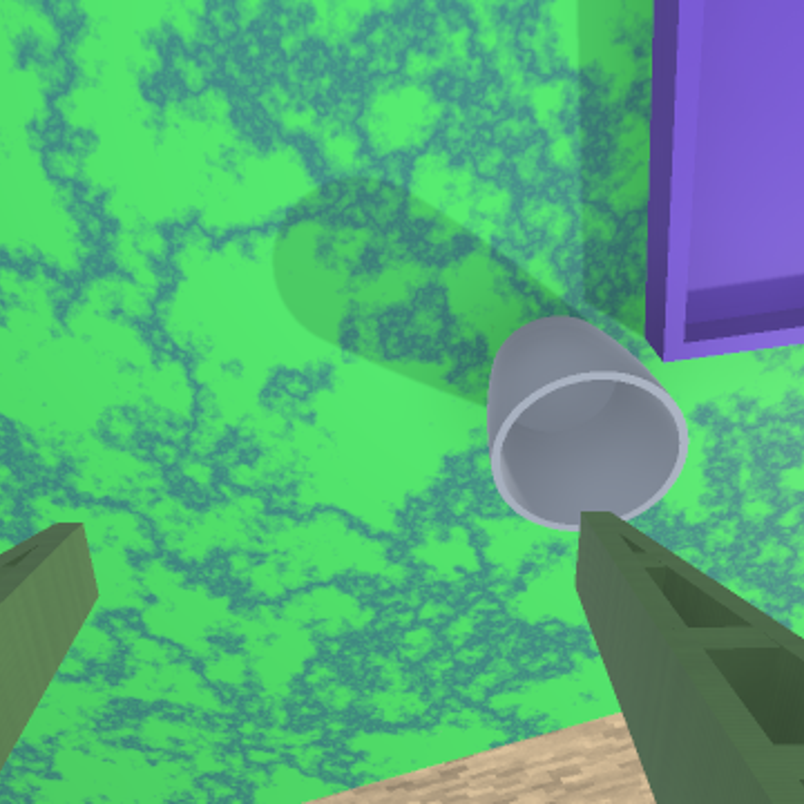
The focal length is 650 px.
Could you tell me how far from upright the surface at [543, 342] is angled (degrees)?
About 7 degrees.
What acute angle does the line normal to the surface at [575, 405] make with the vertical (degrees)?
About 0 degrees.
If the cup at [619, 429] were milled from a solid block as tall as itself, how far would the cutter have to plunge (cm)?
About 5.6 centimeters.
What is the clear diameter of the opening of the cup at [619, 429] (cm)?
About 6.2 centimeters.
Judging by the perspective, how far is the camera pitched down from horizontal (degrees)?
About 60 degrees.
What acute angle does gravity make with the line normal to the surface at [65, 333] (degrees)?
About 0 degrees.
